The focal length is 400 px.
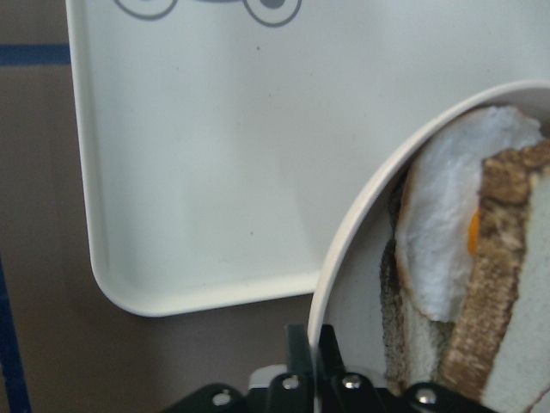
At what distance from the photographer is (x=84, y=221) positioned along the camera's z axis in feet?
0.70

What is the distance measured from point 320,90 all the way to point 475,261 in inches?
5.14

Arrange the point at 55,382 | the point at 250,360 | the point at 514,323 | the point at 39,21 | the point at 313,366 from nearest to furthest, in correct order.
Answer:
1. the point at 313,366
2. the point at 514,323
3. the point at 39,21
4. the point at 55,382
5. the point at 250,360

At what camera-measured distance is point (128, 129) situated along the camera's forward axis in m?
0.21

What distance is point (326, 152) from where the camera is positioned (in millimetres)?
247

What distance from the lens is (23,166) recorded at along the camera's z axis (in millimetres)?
203

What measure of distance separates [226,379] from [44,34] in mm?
219

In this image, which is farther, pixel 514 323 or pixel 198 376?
pixel 198 376

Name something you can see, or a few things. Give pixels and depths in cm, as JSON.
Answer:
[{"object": "fried egg", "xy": [447, 223], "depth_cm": 17.1}]

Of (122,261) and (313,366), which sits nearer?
(313,366)

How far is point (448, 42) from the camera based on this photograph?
0.856 feet

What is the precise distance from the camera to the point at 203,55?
8.57 inches

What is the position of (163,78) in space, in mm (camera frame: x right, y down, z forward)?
(-62, -68, 213)

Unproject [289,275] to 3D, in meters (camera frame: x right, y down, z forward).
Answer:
(0.007, 0.044, 0.253)

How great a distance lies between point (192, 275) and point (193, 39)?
0.13 m

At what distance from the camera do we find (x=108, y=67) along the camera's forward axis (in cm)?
20.5

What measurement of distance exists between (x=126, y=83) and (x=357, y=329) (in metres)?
0.17

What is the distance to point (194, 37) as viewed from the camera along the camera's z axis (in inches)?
8.48
